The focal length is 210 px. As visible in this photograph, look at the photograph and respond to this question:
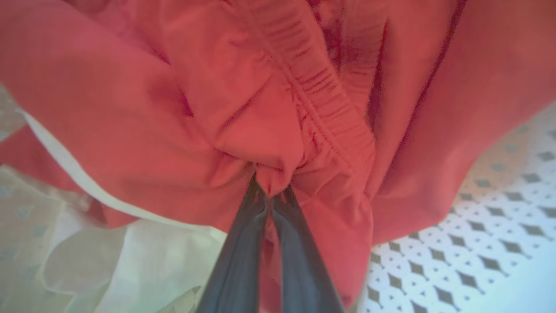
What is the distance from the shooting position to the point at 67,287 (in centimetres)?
10.8

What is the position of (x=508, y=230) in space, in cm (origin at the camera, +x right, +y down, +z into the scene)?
(11.5, 4.0, 9.8)

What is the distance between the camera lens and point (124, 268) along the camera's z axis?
0.418 ft

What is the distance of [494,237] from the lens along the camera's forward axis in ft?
0.330

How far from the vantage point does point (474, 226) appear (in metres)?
0.110

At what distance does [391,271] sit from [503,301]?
0.047 m

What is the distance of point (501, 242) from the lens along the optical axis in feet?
0.320

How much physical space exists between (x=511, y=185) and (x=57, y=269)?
0.806ft

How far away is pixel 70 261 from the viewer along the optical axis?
0.373ft

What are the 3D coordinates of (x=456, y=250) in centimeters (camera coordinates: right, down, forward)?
(9.5, 5.3, 10.7)

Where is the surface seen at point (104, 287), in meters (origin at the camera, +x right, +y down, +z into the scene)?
(-0.101, 0.081, 0.119)

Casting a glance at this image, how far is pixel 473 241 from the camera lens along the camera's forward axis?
10.5cm

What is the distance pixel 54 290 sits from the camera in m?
0.103

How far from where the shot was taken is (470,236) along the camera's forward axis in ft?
0.354
